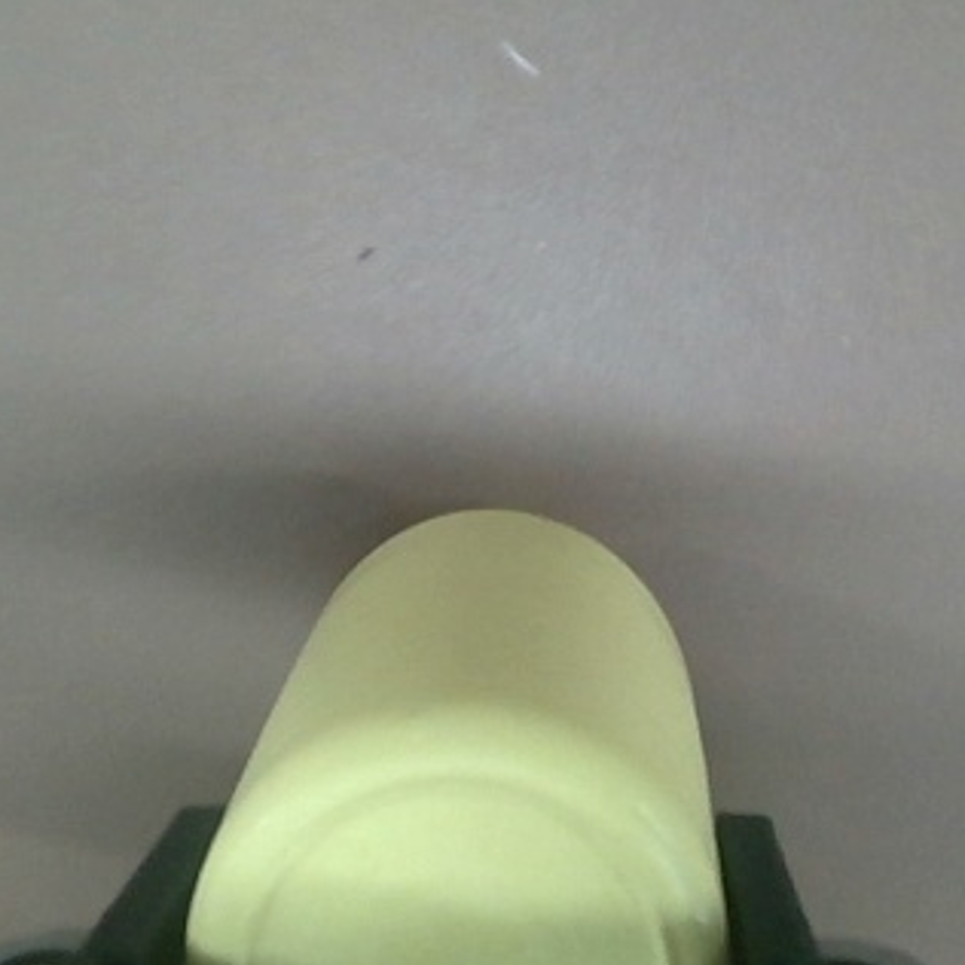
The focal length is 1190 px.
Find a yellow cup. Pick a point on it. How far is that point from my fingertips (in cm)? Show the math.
Where the fingertips would meet: at (482, 871), depth ≈ 16.4 cm
Yellow cup: at (453, 926), depth ≈ 11.9 cm
Ahead = object depth − fingertip depth = 11.9 − 16.4 = -4.5 cm
Right of the fingertips ≈ 0.0 cm
Down from the fingertips ≈ -1.1 cm
Total distance = √(ahead² + right² + down²) = √((-4.5)² + 0.0² + (-1.1)²) = 4.6 cm
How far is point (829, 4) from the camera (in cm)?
22.7
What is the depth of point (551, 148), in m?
0.227
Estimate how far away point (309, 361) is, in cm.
22.9
